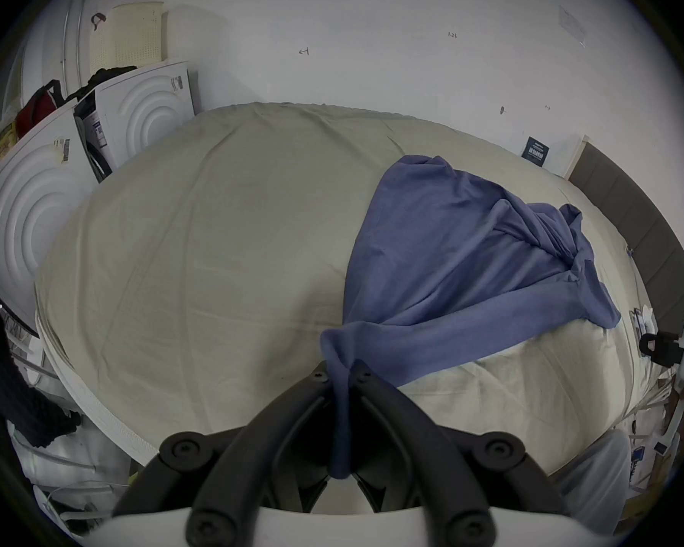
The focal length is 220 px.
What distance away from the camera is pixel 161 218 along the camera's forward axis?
9.73 inches

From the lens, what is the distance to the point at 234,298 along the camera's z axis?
0.190m

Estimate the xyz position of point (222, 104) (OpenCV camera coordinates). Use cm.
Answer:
(-66.4, -93.1, 83.2)

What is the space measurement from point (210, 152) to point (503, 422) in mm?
658

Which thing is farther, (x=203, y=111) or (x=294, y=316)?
(x=203, y=111)

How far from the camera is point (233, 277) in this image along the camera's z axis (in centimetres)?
20.3

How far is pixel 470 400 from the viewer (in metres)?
0.147

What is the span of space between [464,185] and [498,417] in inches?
13.09

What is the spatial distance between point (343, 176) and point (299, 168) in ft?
0.255

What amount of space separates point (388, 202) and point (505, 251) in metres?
0.171

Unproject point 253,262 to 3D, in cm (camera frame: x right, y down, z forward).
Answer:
(-9.3, -1.1, 21.5)

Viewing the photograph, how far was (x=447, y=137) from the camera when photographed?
59.9cm

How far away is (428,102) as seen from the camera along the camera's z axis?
0.748 meters

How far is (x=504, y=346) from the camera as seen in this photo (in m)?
0.168

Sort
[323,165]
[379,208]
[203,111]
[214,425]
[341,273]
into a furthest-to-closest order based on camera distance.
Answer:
[203,111], [323,165], [379,208], [341,273], [214,425]

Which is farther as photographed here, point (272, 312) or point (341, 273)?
point (341, 273)

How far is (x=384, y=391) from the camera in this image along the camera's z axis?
7.7 cm

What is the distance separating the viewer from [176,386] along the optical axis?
0.437 ft

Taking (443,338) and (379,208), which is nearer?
(443,338)

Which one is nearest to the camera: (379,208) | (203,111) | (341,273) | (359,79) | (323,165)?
(341,273)

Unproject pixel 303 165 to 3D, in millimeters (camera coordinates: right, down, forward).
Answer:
(-68, -188, 344)

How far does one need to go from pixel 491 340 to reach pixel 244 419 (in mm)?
221

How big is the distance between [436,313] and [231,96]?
134.5 cm
